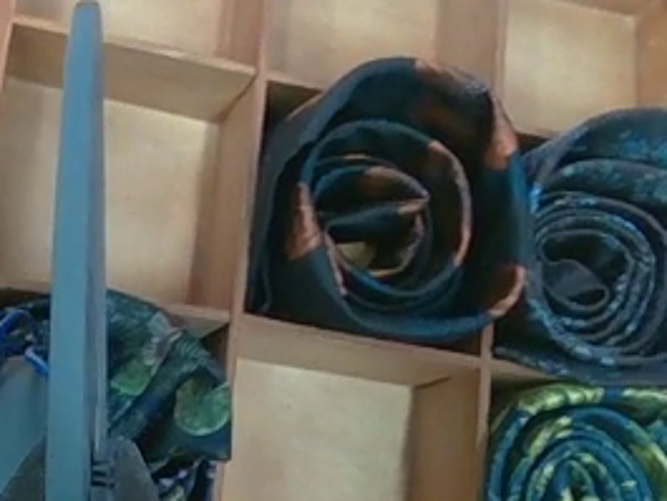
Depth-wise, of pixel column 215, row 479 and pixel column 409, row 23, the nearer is pixel column 215, row 479.
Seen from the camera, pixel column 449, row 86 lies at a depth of thirty-five centimetres.
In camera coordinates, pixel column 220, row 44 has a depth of forty-one centimetres.
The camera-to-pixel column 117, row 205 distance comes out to thirty-eight centimetres.
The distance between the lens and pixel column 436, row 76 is thirty-five centimetres.
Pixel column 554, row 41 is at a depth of forty-six centimetres.
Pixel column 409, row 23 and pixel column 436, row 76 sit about ten centimetres from each other.
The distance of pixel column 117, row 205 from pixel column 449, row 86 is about twelve centimetres.
